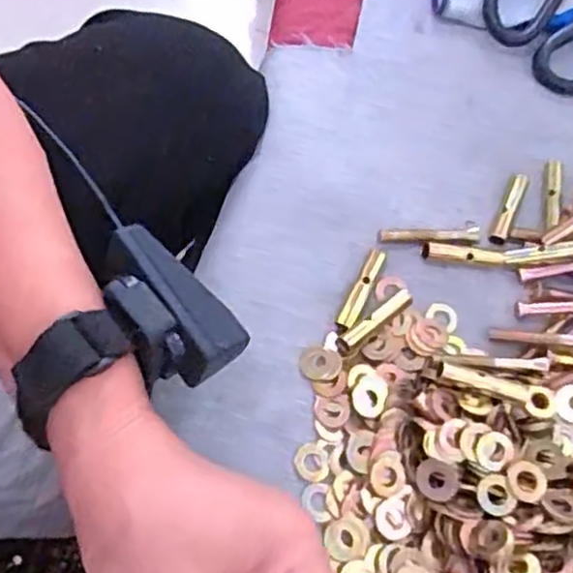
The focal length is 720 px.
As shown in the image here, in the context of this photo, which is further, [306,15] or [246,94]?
[306,15]

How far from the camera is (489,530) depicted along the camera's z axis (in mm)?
316

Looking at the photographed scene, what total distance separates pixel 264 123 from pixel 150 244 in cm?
12.2

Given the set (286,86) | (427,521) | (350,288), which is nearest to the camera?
(427,521)

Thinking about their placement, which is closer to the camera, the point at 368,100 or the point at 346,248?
the point at 346,248

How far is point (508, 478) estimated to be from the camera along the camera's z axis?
1.061ft

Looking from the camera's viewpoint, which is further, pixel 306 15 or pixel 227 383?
pixel 306 15

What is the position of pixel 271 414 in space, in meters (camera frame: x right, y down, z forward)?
(-0.007, 0.058, 0.337)

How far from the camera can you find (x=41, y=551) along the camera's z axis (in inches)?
23.37

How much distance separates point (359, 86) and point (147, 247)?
179 millimetres

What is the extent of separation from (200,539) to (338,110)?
0.248 meters

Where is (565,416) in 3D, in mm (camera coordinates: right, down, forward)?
(129, 59, 346)

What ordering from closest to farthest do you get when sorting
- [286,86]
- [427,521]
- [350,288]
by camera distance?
[427,521]
[350,288]
[286,86]

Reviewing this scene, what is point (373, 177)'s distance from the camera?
0.381 metres

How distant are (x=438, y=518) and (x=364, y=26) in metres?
0.282

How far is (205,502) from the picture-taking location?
10.02 inches

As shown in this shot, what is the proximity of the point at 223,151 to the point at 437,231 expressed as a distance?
4.96 inches

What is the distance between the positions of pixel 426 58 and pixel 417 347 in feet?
0.593

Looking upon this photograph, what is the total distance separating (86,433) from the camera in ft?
0.834

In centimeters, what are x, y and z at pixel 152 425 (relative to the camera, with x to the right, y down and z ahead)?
(-5.1, 5.1, 27.1)

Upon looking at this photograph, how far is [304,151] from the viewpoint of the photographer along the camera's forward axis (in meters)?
0.384

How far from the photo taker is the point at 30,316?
28.2 centimetres

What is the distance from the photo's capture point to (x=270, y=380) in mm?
340
